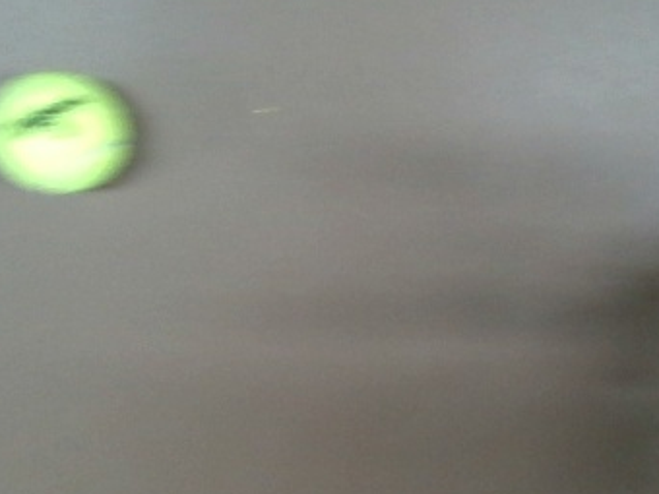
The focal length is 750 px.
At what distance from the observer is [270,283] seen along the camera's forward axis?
1.761 ft

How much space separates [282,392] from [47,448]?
0.543 feet

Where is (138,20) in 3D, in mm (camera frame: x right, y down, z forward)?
(-115, -138, 491)

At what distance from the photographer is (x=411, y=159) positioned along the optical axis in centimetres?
53.2

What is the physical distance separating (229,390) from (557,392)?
260 millimetres

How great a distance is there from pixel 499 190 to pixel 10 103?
0.317 metres

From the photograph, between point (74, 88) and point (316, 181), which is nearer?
point (74, 88)

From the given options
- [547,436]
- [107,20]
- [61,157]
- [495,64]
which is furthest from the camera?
[547,436]

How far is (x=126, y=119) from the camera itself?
50.2 cm

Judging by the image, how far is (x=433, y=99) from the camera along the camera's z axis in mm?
525

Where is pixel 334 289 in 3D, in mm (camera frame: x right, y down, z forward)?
(5, 31, 544)

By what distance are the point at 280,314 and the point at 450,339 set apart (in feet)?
0.429

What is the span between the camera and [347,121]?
520 mm

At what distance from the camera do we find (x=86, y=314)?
1.720 feet

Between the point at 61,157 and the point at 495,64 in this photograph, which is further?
the point at 495,64

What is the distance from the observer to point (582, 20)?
52.8 cm

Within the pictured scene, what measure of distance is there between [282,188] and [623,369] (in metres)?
0.315

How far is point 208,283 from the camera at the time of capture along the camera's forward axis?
1.741 feet

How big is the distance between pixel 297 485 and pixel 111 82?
314 mm

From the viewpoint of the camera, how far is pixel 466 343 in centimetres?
56.7

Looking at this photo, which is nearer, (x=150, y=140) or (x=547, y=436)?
(x=150, y=140)

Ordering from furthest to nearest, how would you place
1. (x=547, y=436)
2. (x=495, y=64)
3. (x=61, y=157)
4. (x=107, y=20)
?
(x=547, y=436), (x=495, y=64), (x=107, y=20), (x=61, y=157)

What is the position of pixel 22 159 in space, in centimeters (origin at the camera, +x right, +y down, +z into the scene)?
(-16.9, -4.7, 44.7)
